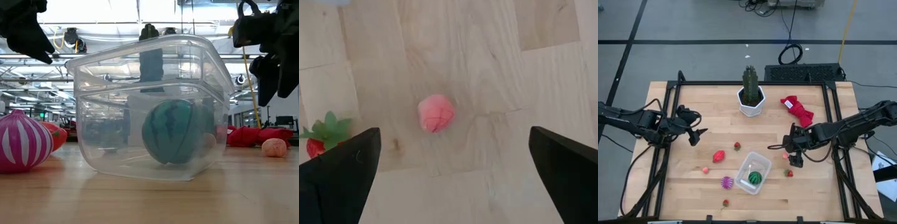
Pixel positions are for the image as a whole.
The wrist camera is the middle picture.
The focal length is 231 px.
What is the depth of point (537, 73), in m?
0.180
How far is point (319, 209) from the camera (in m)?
0.061
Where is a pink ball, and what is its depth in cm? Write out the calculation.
Pixel: (436, 113)
Opposite edges: (419, 121), (452, 104)
Apparent size = sqrt((452 - 419)**2 + (121 - 104)**2) = 37 px
Physical size ~ 2.7 cm
Depth = focal length * physical size / apparent size = 231 * 2.7 / 37 = 16.9 cm
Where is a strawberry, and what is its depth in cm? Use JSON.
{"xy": [323, 137], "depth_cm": 17.1}
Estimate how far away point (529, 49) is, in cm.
18.0
